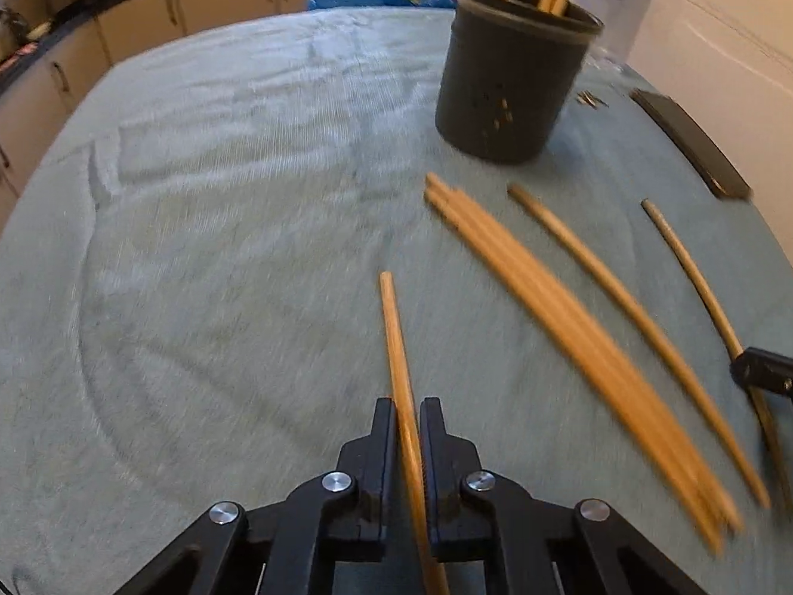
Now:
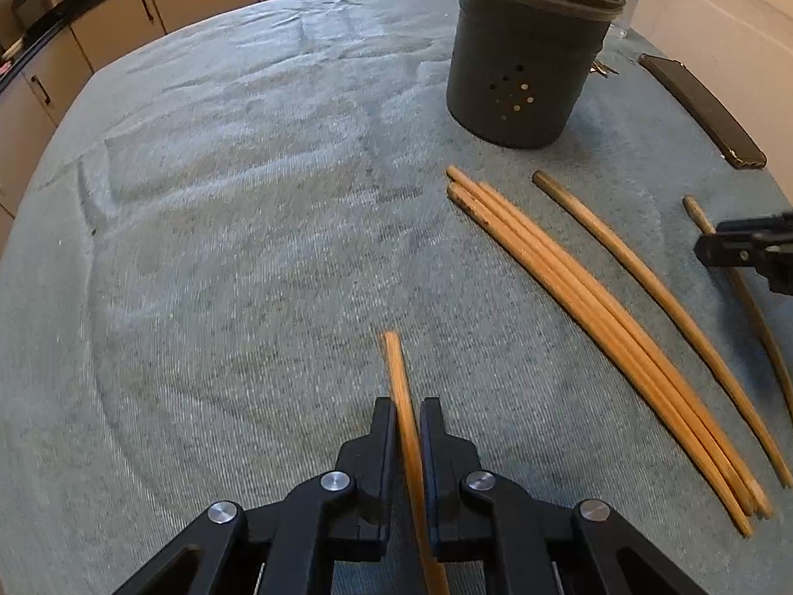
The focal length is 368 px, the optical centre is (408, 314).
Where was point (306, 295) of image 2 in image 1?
[281, 277]
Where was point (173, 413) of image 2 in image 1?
[143, 372]
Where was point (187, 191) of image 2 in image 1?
[187, 179]
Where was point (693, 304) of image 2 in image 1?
[662, 318]
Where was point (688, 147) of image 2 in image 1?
[671, 175]
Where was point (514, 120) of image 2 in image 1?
[494, 136]
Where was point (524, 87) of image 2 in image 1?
[504, 105]
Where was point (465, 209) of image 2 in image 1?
[439, 213]
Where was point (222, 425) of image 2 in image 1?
[188, 386]
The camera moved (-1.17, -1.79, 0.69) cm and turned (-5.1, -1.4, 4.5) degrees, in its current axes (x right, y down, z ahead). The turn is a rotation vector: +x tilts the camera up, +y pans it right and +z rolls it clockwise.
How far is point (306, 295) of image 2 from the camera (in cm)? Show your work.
Same point in image 1: (281, 277)
Lens distortion: small
Without the rotation = (281, 277) rotated by (5.1, 1.4, -4.5) degrees = (286, 254)
Shift in y = 254 - 295 = -41 px
Pixels from centre = 254 - 314 = -60 px
Depth = (focal length * move down - pixels from centre * move ahead) / shift = (368 * (-1.79) - (-60) * 0.69) / (-41) = (-658.72 - (-41.4)) / (-41) = -617.32 / (-41) = 15.1 cm
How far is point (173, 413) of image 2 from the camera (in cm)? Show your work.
Same point in image 1: (143, 372)
Lens distortion: too large to triangulate
Depth ~ 12.4 cm
